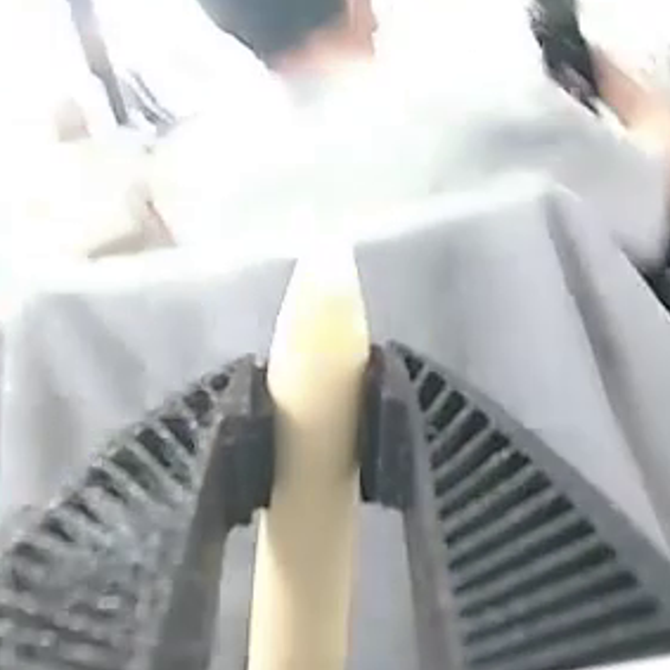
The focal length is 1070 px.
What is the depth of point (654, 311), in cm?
65.0
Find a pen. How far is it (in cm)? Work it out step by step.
Location: (306, 581)
Edges: (271, 504), (356, 510)
Size in pixels = √((356 − 271)² + (510 − 504)²) = 85 px
Real size ≈ 1.1 cm
Distance = focal length × real size ÷ size in pixels = 1070 × 1.1 ÷ 85 = 13.8 cm
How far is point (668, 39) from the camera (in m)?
1.843
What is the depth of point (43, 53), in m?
2.514
